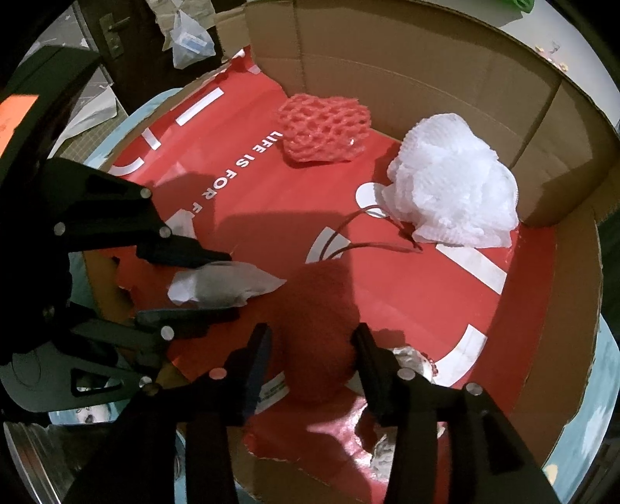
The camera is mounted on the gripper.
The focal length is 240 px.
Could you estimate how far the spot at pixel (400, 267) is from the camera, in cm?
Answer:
14.7
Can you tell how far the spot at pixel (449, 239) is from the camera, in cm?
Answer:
12.1
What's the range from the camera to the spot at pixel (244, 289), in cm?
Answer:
13.2
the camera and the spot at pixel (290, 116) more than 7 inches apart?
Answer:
No.
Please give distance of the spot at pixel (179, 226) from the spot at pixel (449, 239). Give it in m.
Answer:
0.177
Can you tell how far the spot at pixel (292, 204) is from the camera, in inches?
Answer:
6.6
